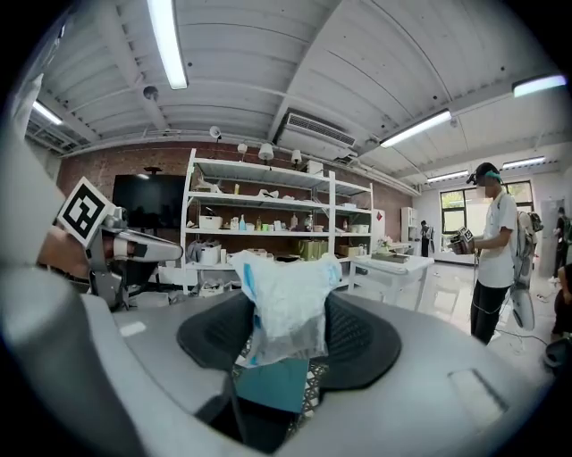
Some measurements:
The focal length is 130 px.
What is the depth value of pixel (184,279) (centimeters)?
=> 128.5 cm
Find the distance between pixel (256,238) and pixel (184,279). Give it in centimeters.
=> 121.6 cm
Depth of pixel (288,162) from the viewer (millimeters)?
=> 2404 mm
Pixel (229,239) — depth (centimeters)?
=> 203.4 cm
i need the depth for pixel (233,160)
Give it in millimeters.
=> 2077 mm
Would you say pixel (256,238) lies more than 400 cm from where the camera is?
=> no
